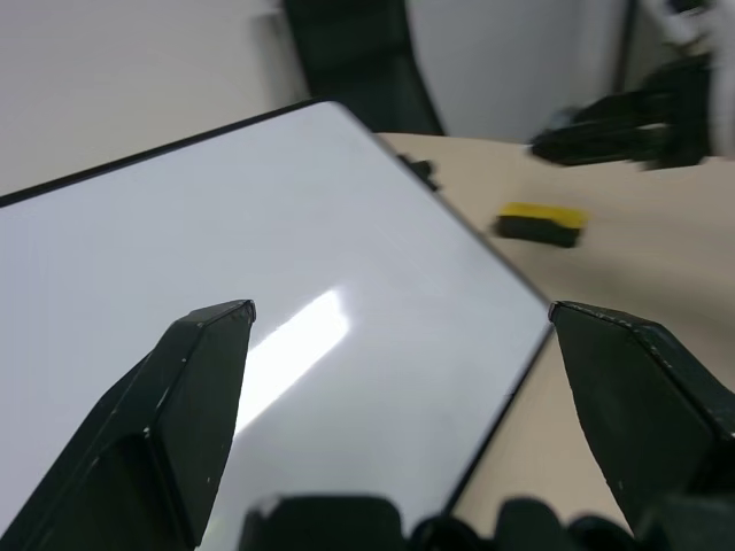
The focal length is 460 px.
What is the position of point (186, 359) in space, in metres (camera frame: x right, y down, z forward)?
(-0.028, 0.013, 0.068)

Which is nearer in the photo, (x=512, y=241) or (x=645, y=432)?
(x=645, y=432)

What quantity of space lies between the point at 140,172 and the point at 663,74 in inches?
10.99

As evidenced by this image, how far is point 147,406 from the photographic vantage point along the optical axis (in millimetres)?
61

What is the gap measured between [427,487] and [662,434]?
14.7 centimetres

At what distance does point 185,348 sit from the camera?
0.231ft

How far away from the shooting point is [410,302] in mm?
248

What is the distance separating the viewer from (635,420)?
0.07 m

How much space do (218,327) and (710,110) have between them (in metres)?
0.28

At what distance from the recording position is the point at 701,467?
6.0 centimetres

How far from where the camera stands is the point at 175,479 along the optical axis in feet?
0.20

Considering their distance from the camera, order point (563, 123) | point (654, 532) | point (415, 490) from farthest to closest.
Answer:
point (563, 123) > point (415, 490) > point (654, 532)

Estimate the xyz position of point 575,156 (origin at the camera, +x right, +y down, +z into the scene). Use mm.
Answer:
(134, -79, 293)

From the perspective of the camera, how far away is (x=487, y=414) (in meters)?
0.23

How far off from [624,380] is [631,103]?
0.24 meters

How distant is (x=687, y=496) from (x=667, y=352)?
0.067 feet

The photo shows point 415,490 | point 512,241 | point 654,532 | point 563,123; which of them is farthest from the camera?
point 512,241

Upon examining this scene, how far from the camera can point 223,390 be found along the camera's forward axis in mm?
82

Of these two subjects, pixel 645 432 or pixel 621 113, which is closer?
pixel 645 432

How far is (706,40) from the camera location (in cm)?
22.9

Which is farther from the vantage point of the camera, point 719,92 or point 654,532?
point 719,92

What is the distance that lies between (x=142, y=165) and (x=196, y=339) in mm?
181

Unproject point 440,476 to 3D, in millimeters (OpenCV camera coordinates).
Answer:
(31, 90, 201)
